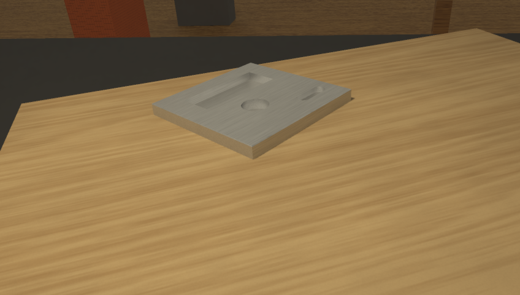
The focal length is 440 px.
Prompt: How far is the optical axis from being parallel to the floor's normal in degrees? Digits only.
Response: 60

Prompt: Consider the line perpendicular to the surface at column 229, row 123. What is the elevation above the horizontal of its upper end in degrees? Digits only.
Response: 90

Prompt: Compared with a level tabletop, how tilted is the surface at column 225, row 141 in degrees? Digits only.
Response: 90

